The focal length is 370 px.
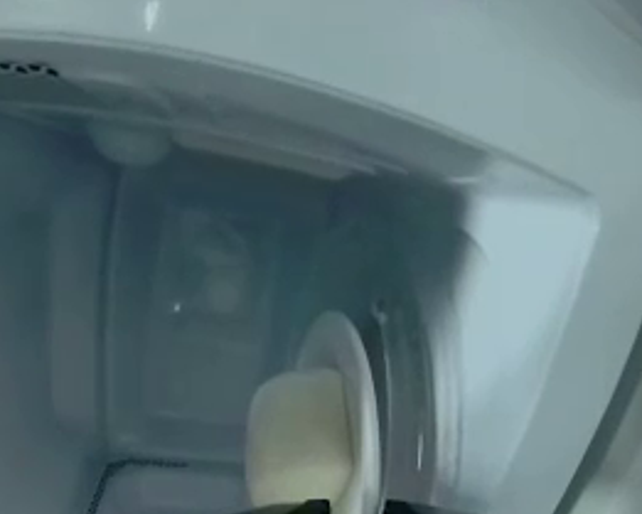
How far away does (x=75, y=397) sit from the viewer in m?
0.265

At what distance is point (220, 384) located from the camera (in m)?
0.336

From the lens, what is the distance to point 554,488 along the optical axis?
0.079 m

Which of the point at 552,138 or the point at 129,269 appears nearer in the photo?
the point at 552,138

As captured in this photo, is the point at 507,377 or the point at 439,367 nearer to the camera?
the point at 507,377

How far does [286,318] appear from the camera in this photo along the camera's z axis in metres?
0.334

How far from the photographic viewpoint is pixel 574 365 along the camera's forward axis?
0.238ft

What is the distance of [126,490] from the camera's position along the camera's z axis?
275 millimetres

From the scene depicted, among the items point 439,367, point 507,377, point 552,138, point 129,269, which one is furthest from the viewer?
point 129,269

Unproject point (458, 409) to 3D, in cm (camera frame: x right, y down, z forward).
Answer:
(4.3, 4.7, 10.4)

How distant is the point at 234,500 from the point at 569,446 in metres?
0.333

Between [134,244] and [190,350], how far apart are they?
0.104 meters

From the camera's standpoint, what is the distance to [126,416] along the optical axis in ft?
1.013

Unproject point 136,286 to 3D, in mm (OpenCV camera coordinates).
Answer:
(-156, 21, 302)

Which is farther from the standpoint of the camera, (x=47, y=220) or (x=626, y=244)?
(x=47, y=220)

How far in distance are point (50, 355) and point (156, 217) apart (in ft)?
0.435

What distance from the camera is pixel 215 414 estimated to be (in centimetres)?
33.9

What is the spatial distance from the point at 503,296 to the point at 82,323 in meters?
0.302

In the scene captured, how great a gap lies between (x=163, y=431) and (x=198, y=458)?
0.045 m

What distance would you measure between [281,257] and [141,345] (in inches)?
5.79

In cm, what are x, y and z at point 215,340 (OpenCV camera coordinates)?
(-9.7, 7.4, 32.8)

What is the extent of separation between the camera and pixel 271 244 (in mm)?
320

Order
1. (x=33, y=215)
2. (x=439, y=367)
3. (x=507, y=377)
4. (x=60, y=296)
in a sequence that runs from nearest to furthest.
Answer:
(x=507, y=377), (x=439, y=367), (x=33, y=215), (x=60, y=296)
